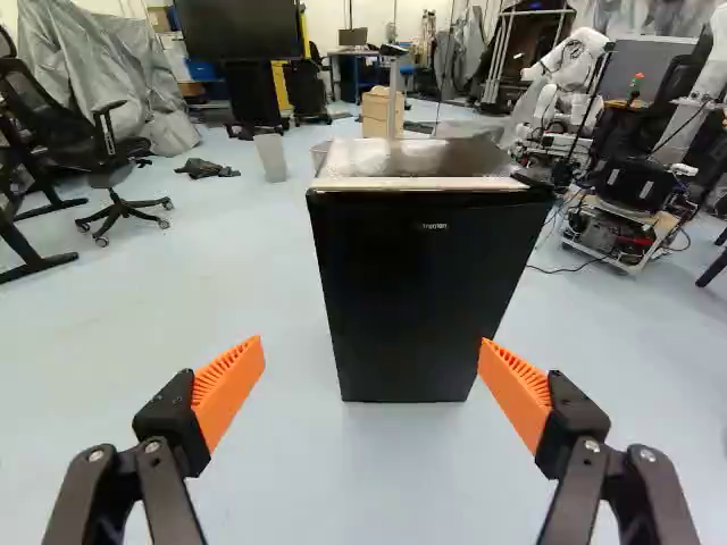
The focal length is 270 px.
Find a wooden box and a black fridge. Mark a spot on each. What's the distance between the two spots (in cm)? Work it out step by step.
Wooden box: at (379, 110), depth ≈ 332.9 cm
Black fridge: at (419, 284), depth ≈ 62.5 cm
Gap in the image plane ≈ 217.2 cm
Depth gap = 332.9 − 62.5 = 270.4 cm
Total distance = √(gap in the image plane² + depth gap²) = √(217.2² + 270.4²) = 346.8 cm
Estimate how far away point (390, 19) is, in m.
6.327
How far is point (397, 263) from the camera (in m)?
0.588
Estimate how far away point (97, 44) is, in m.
2.308
